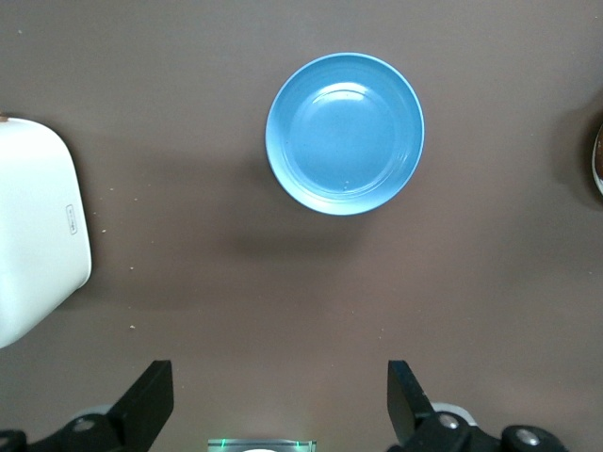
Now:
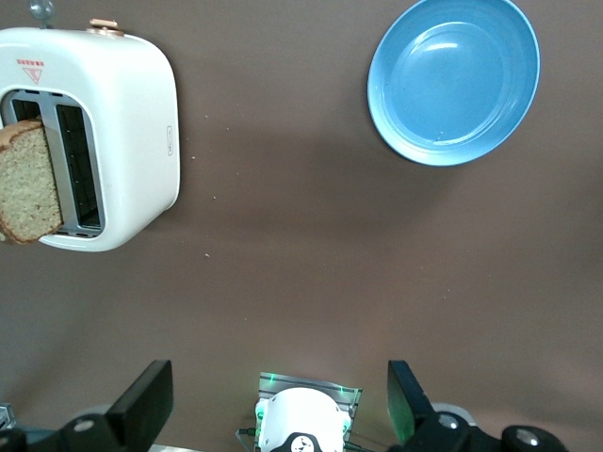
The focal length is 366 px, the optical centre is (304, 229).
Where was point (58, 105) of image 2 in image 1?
out of view
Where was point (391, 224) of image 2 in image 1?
[315, 273]
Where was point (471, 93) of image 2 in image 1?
[368, 144]
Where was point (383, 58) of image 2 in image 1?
[279, 119]
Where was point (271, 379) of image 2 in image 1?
[222, 444]
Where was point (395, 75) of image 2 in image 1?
[293, 134]
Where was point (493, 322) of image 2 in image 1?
[431, 355]
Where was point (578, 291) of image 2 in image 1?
[503, 314]
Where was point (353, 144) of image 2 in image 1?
[265, 201]
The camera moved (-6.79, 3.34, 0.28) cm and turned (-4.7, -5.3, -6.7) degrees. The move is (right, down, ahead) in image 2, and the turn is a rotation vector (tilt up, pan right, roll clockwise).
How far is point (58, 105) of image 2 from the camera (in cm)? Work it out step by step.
Match in image 1: out of view, so can't triangulate
Depth ≈ 34.7 cm
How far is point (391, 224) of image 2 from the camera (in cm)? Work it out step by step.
Match in image 1: (315, 273)
Lens distortion: small
Corrected for the turn = (315, 273) rotated by (4.7, 5.3, 6.7) degrees = (345, 246)
Parallax in x = 345 - 391 = -46 px
Pixels from centre = 345 - 304 = 41 px
Depth = (focal length · move right - pixels from centre · move ahead) / parallax = (366 · (-6.79) - 41 · 0.28) / (-46) = (-2485.14 - 11.48) / (-46) = -2496.62 / (-46) = 54.3 cm
